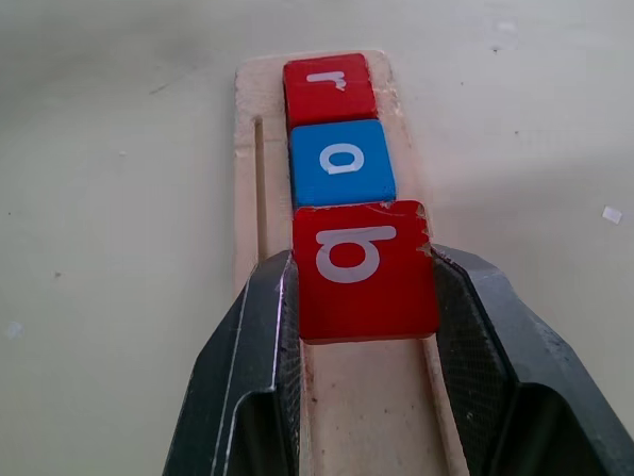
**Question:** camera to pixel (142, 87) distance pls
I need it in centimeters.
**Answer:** Roughly 16.5 cm.

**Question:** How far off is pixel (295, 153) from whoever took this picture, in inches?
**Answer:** Its depth is about 5.4 in.

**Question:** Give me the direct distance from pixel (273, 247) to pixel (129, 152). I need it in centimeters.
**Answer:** The distance is about 6.8 cm.

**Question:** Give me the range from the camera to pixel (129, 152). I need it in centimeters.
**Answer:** 14.9 cm or so.

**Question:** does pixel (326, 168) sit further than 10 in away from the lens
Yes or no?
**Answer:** No

